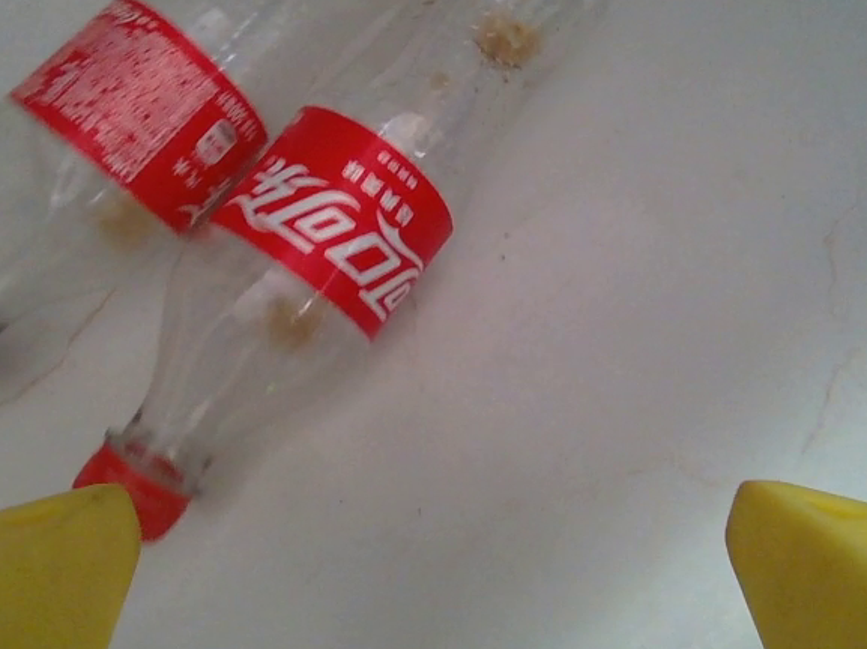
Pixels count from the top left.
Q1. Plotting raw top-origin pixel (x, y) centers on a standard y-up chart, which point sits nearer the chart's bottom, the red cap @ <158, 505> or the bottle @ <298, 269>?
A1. the bottle

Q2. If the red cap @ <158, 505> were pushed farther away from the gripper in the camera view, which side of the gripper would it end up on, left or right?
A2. left

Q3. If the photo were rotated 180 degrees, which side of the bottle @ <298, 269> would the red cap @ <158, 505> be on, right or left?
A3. right

